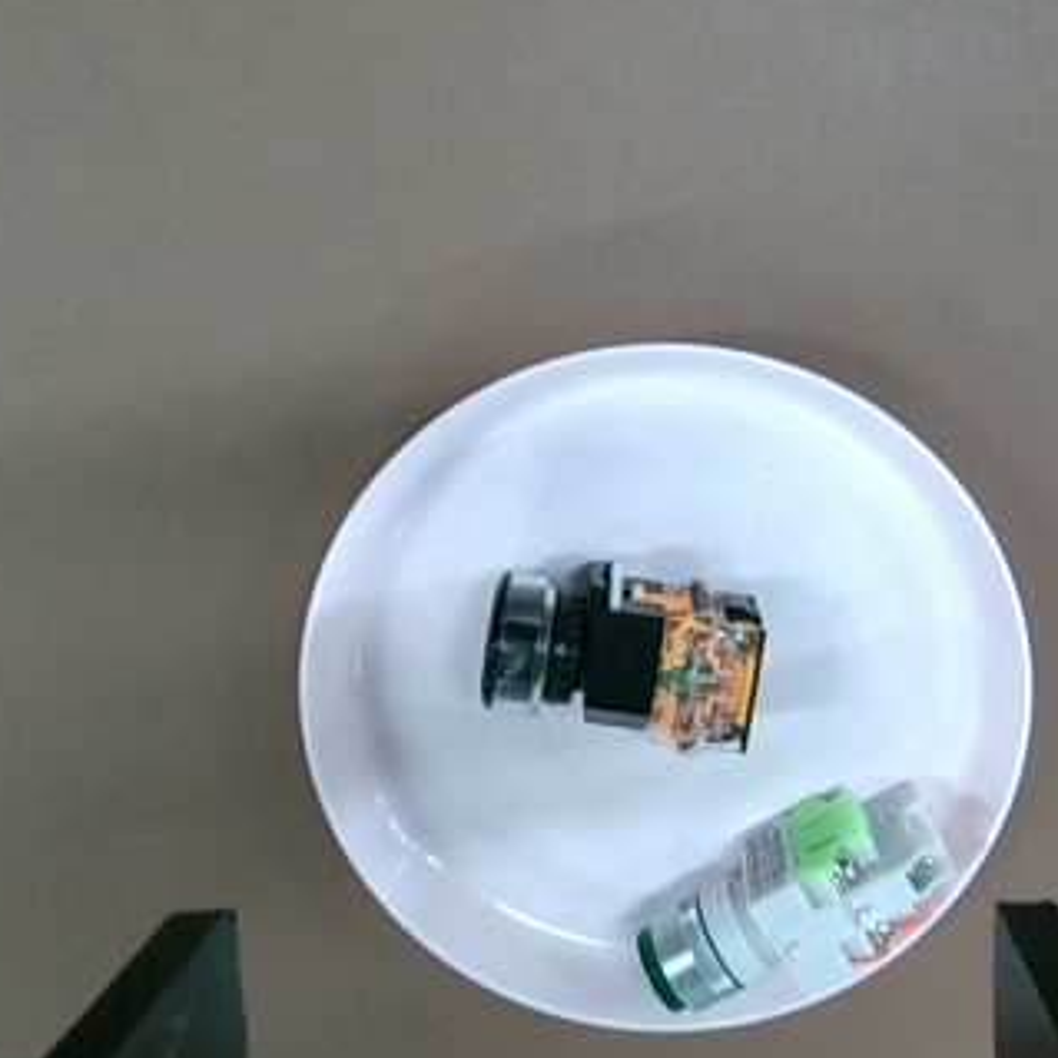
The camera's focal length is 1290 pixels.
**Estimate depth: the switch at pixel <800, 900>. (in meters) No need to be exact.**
0.32

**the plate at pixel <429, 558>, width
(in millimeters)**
186

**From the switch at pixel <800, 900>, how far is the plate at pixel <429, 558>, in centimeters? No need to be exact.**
13

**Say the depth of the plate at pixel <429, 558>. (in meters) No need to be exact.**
0.33

